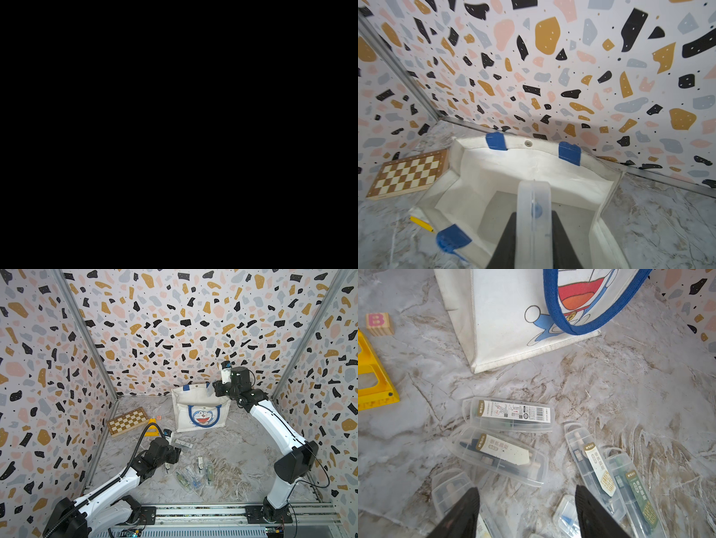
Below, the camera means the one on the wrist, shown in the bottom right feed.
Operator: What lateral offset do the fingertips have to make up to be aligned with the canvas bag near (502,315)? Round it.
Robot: Approximately 0.04 meters to the left.
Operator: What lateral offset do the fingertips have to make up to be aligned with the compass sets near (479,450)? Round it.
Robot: Approximately 0.07 meters to the left.
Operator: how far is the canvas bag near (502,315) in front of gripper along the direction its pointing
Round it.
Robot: Close to 0.17 meters.
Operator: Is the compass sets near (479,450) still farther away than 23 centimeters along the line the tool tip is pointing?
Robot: No
